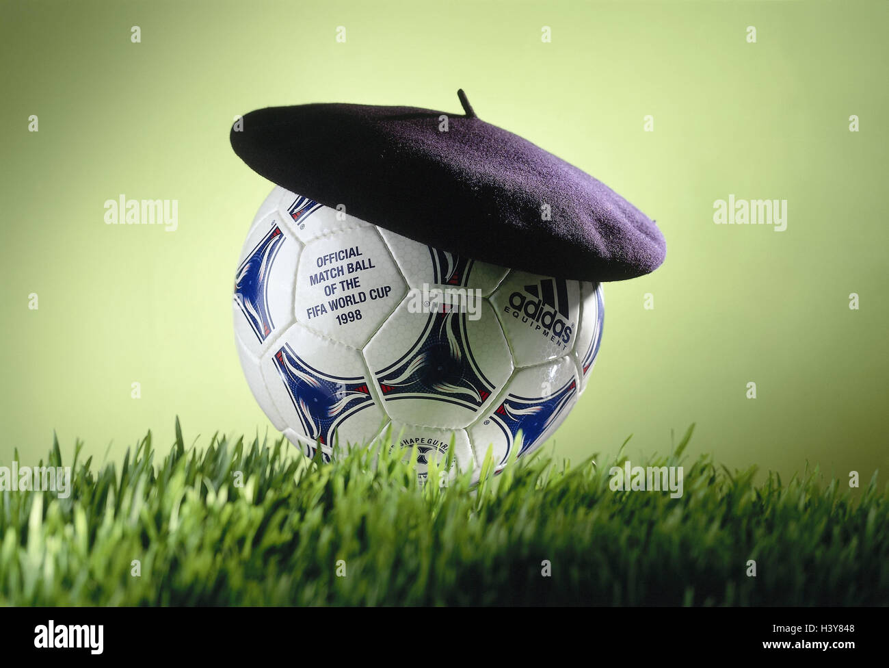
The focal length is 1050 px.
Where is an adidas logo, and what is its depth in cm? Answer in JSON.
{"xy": [544, 308], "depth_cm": 63.5}
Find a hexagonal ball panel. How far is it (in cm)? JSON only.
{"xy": [438, 364], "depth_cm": 61.6}
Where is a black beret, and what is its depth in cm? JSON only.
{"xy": [452, 187], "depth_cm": 59.1}
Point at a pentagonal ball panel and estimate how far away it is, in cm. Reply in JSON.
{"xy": [347, 285], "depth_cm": 61.6}
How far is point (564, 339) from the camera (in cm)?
64.8
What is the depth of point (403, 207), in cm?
59.0
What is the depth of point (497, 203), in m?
0.59
